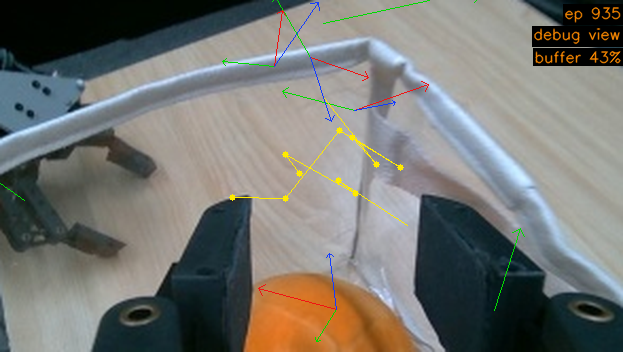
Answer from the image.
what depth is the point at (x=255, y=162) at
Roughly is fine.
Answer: 41 centimeters
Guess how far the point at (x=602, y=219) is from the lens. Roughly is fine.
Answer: 37 centimeters
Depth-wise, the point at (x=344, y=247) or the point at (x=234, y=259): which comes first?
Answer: the point at (x=234, y=259)
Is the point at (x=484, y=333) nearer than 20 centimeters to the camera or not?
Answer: yes
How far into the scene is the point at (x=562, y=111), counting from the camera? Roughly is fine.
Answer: 44 centimeters
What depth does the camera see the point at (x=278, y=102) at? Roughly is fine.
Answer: 46 centimeters
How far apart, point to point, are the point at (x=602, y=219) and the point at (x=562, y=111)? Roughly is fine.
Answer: 12 centimeters
